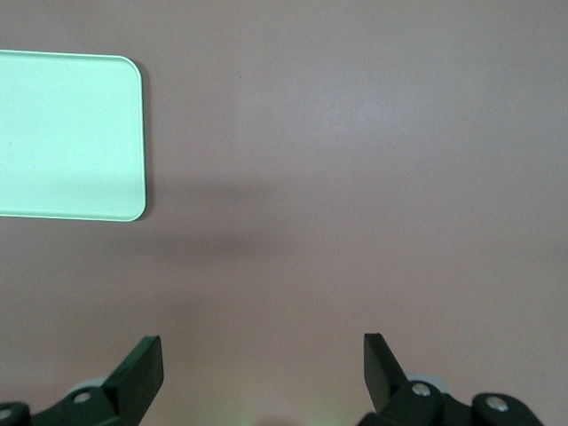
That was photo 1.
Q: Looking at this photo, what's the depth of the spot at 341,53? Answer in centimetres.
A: 53.1
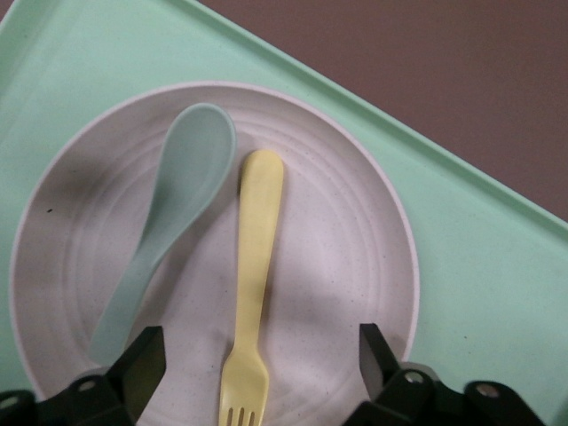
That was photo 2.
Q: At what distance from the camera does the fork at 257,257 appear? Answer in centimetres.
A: 18.1
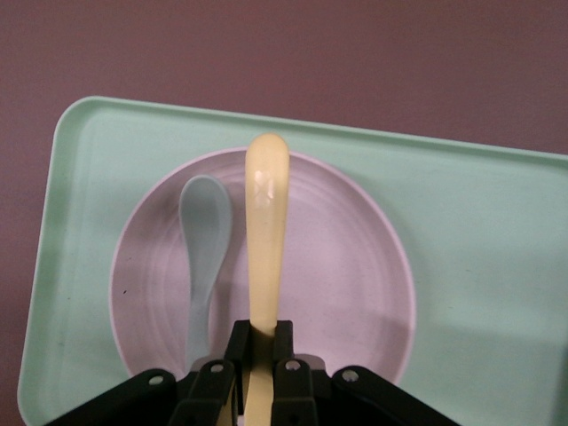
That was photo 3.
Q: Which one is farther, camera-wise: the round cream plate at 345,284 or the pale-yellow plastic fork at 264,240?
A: round cream plate
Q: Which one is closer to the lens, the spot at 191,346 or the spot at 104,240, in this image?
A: spot at 191,346
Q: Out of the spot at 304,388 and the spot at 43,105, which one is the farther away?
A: spot at 43,105
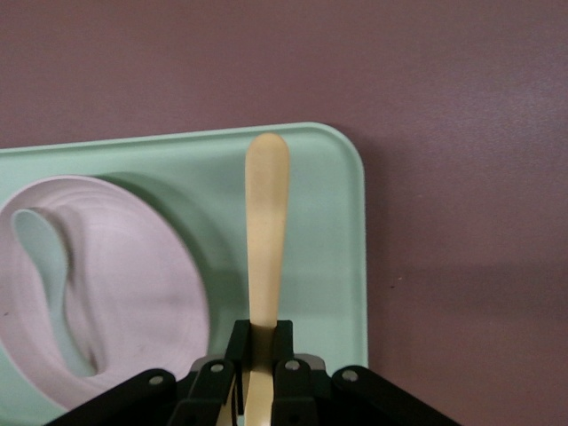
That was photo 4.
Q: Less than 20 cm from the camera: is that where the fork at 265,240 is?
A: yes
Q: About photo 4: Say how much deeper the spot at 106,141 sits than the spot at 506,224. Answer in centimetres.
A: 4.5
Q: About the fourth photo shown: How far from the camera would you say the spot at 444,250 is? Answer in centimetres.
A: 21.1
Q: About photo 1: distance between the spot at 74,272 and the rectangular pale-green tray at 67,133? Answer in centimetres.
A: 24.4
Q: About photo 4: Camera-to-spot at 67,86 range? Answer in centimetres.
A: 25.4
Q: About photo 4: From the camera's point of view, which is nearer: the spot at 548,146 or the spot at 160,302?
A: spot at 548,146
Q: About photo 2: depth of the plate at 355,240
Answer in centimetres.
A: 18.5
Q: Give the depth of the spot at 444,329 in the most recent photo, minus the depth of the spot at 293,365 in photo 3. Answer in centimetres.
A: 10.2
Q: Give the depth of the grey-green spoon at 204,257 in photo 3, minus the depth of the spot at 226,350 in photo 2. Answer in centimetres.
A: 4.5
